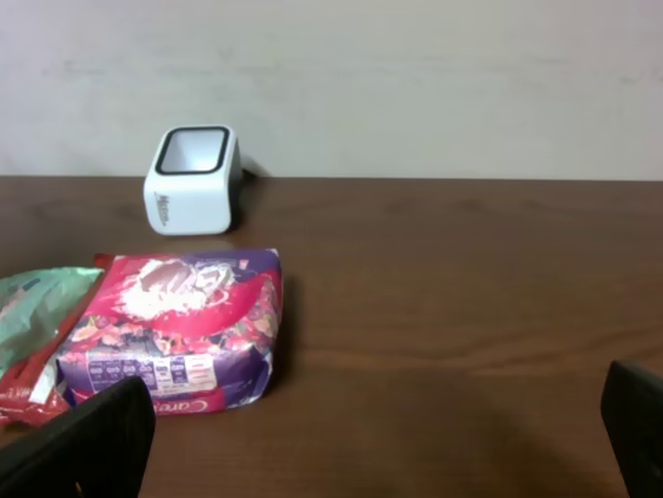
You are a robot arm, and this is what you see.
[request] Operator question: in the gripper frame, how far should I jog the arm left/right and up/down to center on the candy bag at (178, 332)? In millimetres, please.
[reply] 115 millimetres to the left, then 88 millimetres down.
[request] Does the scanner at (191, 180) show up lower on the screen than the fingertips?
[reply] No.
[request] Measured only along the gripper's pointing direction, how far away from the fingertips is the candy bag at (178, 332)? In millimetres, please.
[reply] 152 millimetres.
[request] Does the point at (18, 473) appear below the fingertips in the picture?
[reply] Yes.
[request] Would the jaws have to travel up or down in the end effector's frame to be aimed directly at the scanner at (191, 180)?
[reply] Down.
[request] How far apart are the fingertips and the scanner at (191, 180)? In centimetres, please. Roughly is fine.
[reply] 41 centimetres.
